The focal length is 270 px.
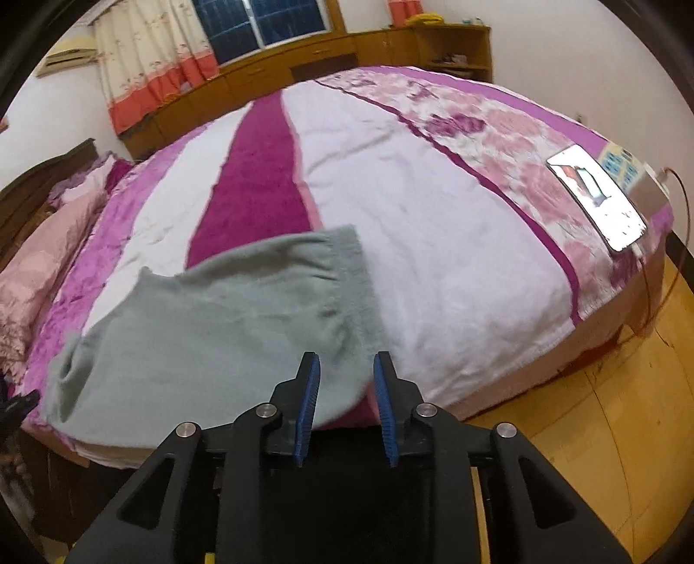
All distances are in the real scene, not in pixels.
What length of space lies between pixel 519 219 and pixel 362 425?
0.794ft

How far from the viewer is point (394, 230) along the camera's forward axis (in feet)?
0.813

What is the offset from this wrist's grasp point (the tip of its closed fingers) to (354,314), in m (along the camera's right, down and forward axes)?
(0.004, -0.020, 0.065)

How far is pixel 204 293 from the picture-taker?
0.824ft

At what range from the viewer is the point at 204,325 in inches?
9.11

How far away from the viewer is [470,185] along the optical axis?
26.7 cm

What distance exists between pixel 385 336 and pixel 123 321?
0.337 meters

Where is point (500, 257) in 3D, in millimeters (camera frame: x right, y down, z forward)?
(134, -29, 207)

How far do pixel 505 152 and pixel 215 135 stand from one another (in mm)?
987

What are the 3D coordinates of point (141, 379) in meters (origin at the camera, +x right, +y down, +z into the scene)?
(-0.218, 0.093, 0.208)

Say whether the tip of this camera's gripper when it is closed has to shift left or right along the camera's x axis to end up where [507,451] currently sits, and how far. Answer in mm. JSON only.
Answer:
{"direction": "right", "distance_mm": 43}

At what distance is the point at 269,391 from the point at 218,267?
5.30 inches

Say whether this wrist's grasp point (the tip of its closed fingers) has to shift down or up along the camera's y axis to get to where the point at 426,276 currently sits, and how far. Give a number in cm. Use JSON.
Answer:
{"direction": "up", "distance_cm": 4.8}

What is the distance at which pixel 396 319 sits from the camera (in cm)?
19.8

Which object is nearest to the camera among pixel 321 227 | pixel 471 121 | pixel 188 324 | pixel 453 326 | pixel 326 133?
pixel 453 326

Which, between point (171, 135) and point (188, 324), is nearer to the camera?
point (188, 324)

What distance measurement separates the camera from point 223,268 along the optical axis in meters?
0.242

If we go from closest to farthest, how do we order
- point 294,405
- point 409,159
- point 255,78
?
point 294,405 → point 409,159 → point 255,78

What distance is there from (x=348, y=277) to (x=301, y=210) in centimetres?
14.5

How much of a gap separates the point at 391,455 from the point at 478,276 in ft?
0.576

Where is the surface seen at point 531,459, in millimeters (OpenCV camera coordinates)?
(50, 46, 49)

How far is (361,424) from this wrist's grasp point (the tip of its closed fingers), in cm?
8.2

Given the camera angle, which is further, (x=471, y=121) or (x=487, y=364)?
(x=471, y=121)

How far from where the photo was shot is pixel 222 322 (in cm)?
22.9

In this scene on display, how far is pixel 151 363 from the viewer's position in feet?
0.715

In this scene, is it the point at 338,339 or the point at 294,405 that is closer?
the point at 294,405

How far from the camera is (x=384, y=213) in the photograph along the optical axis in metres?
0.265
